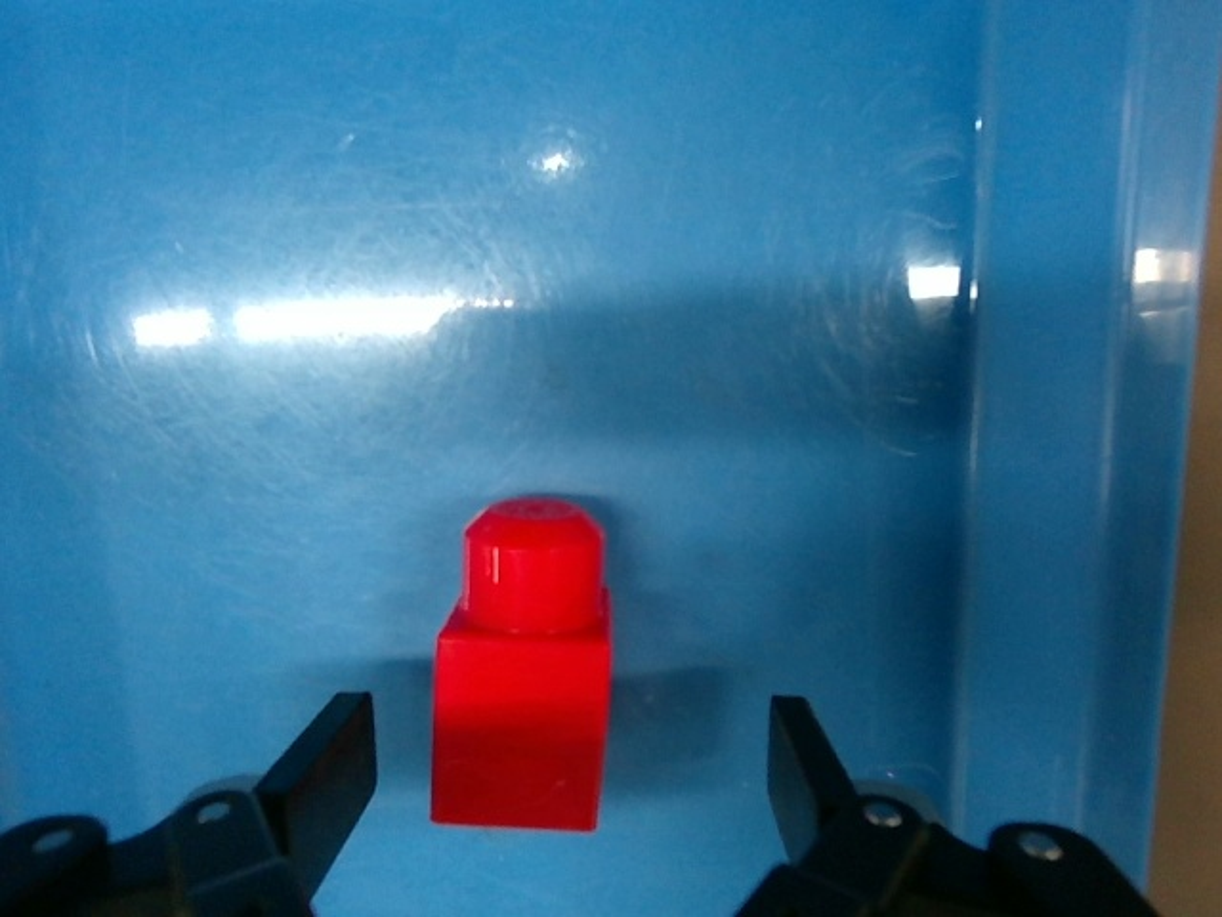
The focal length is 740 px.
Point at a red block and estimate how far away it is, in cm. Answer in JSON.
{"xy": [524, 644], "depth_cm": 12.5}
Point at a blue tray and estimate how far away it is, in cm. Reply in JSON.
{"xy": [812, 287], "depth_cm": 15.0}
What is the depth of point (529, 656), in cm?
12.5
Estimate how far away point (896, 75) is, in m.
0.144
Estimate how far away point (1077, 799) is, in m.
0.144
